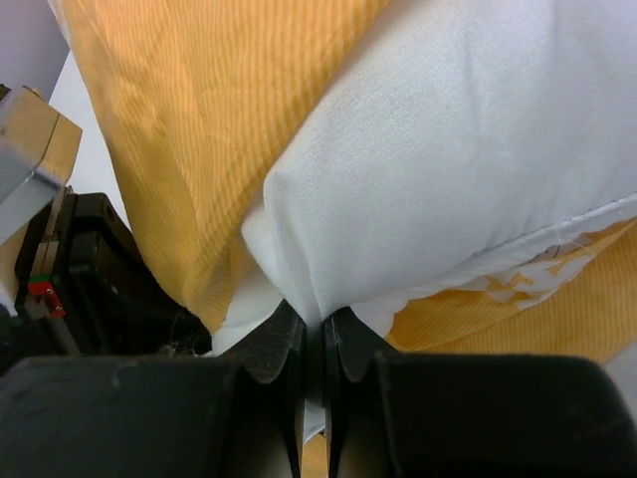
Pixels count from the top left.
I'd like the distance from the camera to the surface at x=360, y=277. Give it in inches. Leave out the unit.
4.7
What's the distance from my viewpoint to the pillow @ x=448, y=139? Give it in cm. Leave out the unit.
10.7
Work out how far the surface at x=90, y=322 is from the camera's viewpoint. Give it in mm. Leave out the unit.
181
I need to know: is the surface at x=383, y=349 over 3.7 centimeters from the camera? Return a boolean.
true
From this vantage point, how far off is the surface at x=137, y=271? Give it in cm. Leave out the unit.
20.6
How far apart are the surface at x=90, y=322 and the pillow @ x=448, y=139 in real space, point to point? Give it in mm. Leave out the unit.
172
